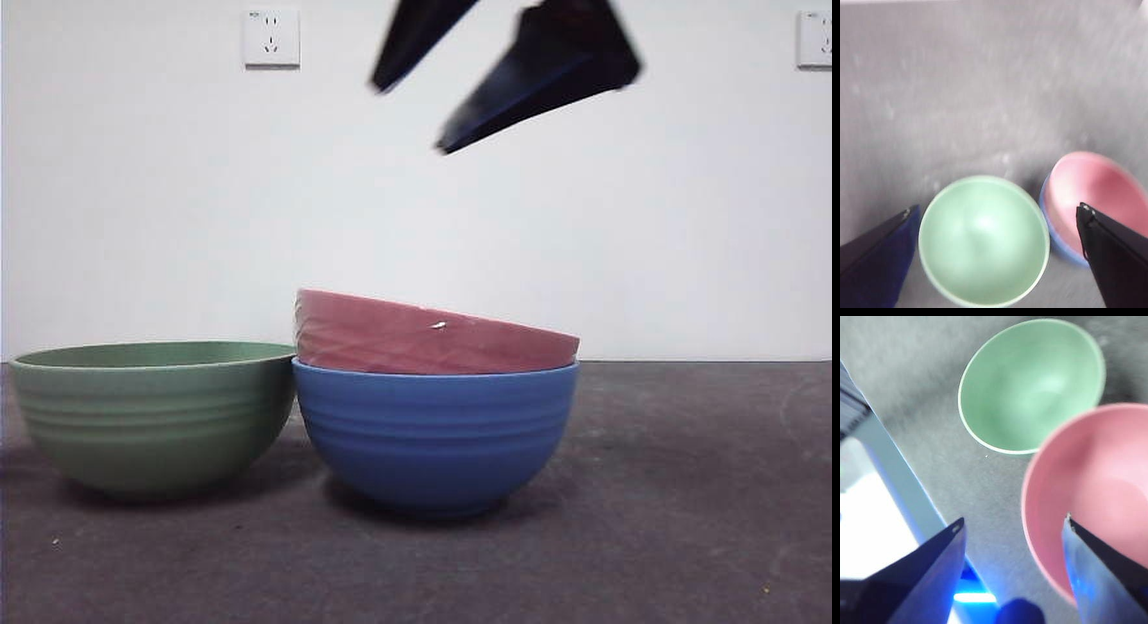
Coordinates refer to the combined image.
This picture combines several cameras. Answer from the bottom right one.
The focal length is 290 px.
> How far up or down in the gripper frame must the TCP shift to be aligned with the green bowl at column 1032, row 383?
up 1.7 inches
> Am I to the right of the green bowl at column 1032, row 383, meaning I should slide left? Yes or no?
no
> how far forward must the claw go to be level with the green bowl at column 1032, row 383
9.8 inches
